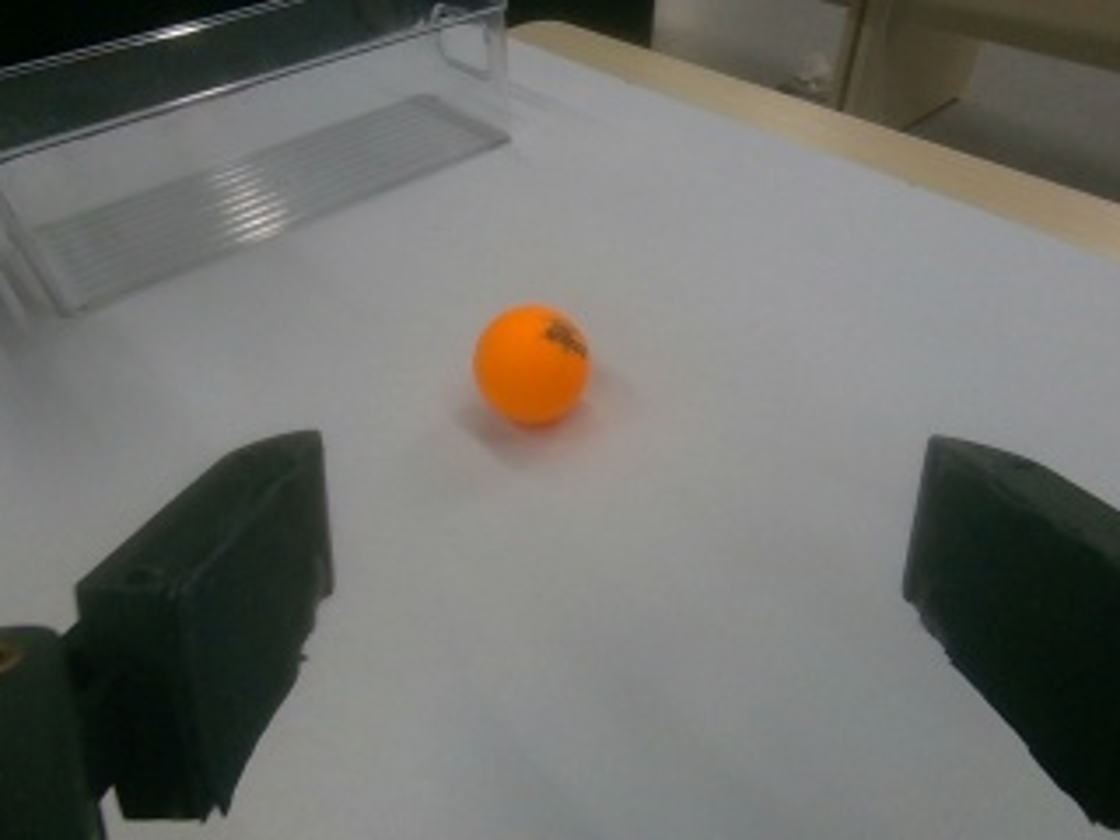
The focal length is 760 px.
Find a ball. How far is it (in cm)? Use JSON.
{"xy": [533, 365], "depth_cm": 24.6}
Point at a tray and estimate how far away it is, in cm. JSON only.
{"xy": [229, 159], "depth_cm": 34.2}
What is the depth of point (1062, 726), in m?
0.073
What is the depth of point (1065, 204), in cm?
39.7
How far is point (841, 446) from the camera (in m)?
0.261
